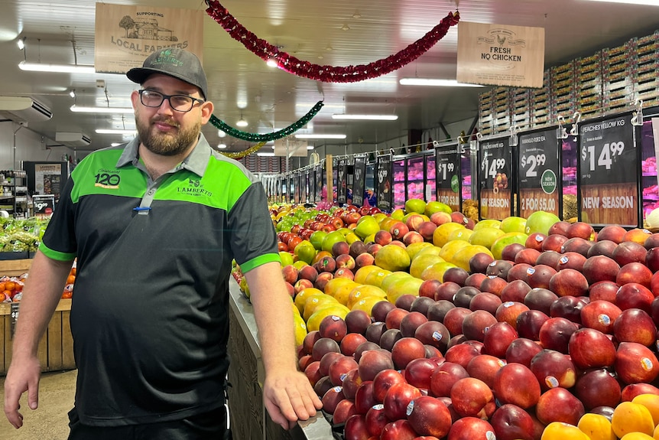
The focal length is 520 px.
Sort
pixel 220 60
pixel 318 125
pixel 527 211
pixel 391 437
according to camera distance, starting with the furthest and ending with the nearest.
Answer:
pixel 318 125 → pixel 220 60 → pixel 527 211 → pixel 391 437

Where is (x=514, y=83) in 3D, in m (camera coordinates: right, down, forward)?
(2.31, -1.70, 6.54)

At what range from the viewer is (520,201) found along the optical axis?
11.2 feet

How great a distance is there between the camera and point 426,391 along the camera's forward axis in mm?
1321

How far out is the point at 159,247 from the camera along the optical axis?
1563mm

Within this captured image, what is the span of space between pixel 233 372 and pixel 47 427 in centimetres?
149

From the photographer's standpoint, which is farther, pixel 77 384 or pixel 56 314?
pixel 56 314

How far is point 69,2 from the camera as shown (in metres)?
7.27

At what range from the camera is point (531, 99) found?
1017 centimetres

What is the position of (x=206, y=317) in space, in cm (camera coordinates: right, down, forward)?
(-38, 30, 163)

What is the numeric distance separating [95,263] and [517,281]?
132cm

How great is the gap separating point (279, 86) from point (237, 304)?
1058cm

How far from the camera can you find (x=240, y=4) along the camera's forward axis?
738cm

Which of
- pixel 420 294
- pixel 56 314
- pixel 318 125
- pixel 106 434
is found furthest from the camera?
pixel 318 125

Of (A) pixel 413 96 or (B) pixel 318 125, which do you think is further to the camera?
(B) pixel 318 125

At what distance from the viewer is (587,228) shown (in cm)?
208

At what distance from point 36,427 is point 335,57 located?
334 inches

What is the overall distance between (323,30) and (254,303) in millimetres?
7840

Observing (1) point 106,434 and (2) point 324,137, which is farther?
(2) point 324,137

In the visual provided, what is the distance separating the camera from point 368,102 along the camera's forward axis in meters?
15.1

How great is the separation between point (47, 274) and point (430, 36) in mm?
6376

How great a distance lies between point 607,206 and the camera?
105 inches

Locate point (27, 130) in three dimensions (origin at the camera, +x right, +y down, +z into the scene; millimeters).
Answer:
(-11529, -3419, 20062)
